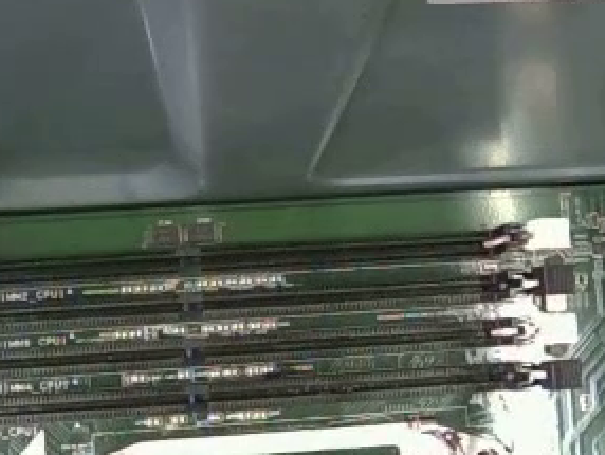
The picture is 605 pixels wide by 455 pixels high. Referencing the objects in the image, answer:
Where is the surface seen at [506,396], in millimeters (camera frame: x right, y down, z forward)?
(47, 39, 194)

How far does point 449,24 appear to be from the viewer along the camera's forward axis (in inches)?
4.10

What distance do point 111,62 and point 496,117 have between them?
0.07 m

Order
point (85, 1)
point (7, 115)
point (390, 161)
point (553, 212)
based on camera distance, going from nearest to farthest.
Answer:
point (85, 1) → point (7, 115) → point (390, 161) → point (553, 212)

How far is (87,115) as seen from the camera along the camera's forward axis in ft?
0.44

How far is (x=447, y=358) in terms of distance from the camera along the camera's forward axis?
192mm

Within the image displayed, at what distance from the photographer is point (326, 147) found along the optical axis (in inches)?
6.23

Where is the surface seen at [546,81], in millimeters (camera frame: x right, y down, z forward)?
(36, -22, 129)

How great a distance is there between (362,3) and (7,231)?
120mm

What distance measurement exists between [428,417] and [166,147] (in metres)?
0.09

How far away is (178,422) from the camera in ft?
0.61

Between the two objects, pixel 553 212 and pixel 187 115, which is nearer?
pixel 187 115

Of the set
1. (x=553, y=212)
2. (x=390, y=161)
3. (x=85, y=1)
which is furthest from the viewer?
(x=553, y=212)

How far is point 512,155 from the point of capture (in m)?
0.18

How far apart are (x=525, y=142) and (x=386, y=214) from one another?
4.1 cm

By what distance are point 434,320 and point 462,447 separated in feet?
0.10

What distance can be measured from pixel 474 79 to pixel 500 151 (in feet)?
0.16

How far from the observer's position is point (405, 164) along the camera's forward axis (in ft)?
0.58

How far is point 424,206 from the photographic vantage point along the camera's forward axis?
0.20 meters

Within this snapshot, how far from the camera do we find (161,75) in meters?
0.12

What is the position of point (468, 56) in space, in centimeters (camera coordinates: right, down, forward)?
(2.2, -2.3, 11.6)

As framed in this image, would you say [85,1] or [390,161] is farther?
[390,161]

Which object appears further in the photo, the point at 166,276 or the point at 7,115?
the point at 166,276
